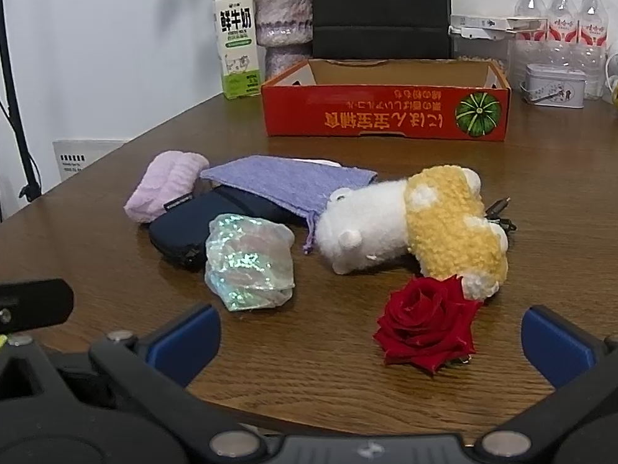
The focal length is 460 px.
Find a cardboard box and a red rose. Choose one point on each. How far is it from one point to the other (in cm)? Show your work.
Cardboard box: pixel (449, 99), depth ≈ 56.8 cm
Red rose: pixel (424, 324), depth ≈ 23.7 cm
Difference in the image plane ≈ 20.3 cm
Depth difference = 56.8 - 23.7 = 33.1 cm
Distance = sqrt(difference in the image plane^2 + depth difference^2) = sqrt(20.3^2 + 33.1^2) = 38.8 cm
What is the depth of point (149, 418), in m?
0.06
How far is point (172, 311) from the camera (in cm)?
29.4
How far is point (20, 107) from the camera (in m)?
1.23
